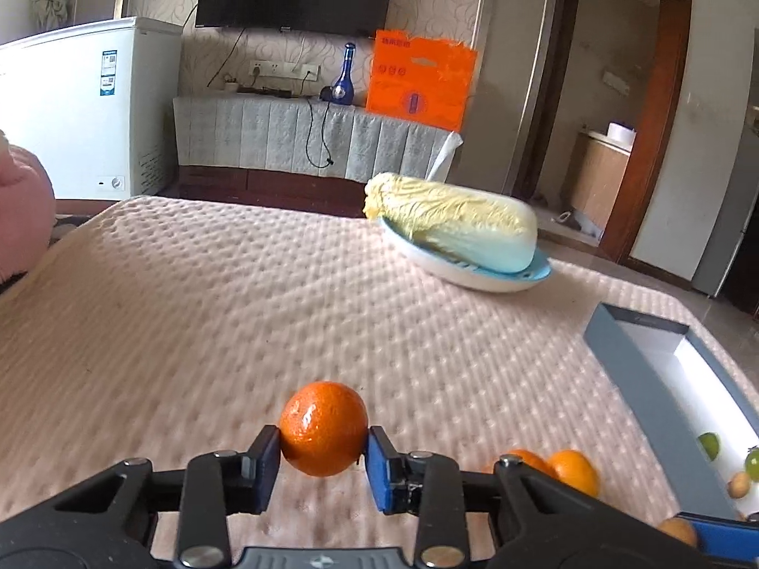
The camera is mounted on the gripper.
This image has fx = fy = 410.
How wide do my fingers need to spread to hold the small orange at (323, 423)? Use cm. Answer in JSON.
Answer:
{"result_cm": 3.2}
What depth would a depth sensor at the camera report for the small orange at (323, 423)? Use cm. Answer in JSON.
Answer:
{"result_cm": 14.1}
